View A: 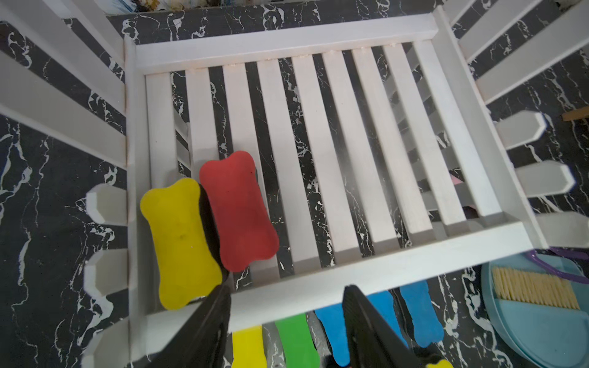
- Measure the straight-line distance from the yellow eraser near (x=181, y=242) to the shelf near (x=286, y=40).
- approx. 171 mm
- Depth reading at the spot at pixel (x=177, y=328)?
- approx. 123 mm
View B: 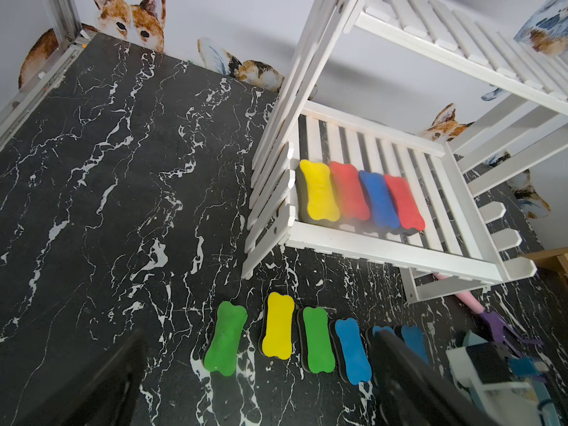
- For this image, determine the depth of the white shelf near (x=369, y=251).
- approx. 254 mm
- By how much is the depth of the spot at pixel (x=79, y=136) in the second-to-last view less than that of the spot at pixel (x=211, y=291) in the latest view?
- 206 mm
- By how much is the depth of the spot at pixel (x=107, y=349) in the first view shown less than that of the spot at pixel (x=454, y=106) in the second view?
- 525 mm
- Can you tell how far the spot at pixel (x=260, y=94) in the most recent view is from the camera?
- approx. 539 mm
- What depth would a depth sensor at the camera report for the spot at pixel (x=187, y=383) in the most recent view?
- approx. 261 mm
